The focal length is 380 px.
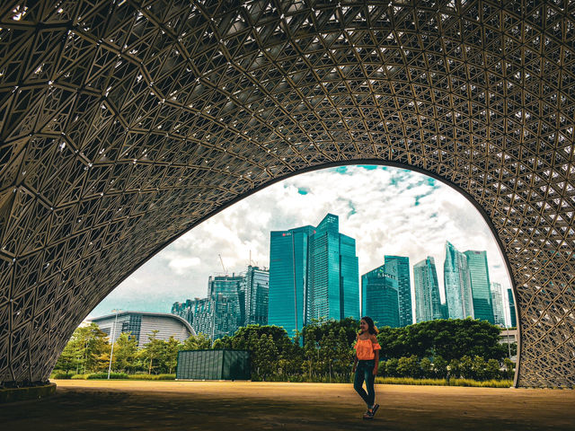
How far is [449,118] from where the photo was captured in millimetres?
36375

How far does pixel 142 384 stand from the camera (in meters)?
44.2

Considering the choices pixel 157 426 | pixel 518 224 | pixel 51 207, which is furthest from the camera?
pixel 518 224

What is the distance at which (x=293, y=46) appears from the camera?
91.1 ft

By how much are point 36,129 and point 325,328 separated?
66820 millimetres

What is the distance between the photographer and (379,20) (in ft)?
91.2

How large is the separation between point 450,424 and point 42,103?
685 inches

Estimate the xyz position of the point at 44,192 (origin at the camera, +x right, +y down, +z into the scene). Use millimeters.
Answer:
(-11753, -1108, 18500)

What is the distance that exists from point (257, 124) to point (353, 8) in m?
13.0

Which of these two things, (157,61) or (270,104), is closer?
(157,61)

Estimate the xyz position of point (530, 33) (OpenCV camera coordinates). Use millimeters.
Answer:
(16507, -12358, 25984)

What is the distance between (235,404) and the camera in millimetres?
15438

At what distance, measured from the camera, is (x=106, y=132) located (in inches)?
839

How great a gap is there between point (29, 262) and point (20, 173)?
21.3 ft

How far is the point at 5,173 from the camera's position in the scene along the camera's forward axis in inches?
577

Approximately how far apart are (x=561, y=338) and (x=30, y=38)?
4783 centimetres

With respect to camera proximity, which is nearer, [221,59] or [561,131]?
[221,59]

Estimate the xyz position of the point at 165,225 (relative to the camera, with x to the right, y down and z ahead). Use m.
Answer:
(-13.45, 1.14, 42.25)

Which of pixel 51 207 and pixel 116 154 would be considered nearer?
pixel 51 207

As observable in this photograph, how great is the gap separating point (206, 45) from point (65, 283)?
1821 centimetres

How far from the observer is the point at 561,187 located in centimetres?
3447

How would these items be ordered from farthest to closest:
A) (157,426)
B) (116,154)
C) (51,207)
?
(116,154)
(51,207)
(157,426)

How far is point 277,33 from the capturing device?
2689 centimetres
